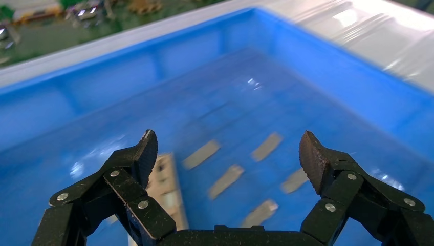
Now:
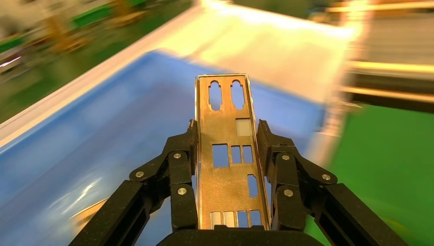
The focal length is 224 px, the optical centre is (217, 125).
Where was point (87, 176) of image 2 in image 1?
[150, 122]
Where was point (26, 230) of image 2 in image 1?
[78, 158]
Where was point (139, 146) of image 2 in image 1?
[212, 108]
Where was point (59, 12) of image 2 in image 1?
out of view
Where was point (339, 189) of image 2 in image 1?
on the gripper
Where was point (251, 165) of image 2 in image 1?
moved
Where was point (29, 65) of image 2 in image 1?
[106, 18]
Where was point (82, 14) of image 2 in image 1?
out of view
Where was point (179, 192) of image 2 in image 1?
on the gripper
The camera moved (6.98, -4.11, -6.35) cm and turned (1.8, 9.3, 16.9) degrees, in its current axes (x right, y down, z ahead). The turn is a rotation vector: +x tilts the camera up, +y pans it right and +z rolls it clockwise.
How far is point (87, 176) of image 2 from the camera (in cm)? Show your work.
Match in image 1: (150, 122)
Lens distortion: small
Corrected for the turn = (150, 122) rotated by (-1.8, -9.3, -16.9) degrees = (112, 155)
Parallax in x = 112 - 87 = 25 px
Pixels from centre = 112 - 217 = -105 px
Depth = (focal length × move right - pixels from centre × move ahead) / parallax = (224 × 6.98 - (-105) × (-6.35)) / 25 = (1563.52 - 666.75) / 25 = 896.77 / 25 = 35.9 cm
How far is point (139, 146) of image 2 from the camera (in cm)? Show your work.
Match in image 1: (212, 108)
Lens distortion: small
Corrected for the turn = (212, 108) rotated by (-1.8, -9.3, -16.9) degrees = (172, 122)
Parallax in x = 172 - 139 = 33 px
Pixels from centre = 172 - 217 = -45 px
Depth = (focal length × move right - pixels from centre × move ahead) / parallax = (224 × 6.98 - (-45) × (-6.35)) / 33 = (1563.52 - 285.75) / 33 = 1277.77 / 33 = 38.7 cm
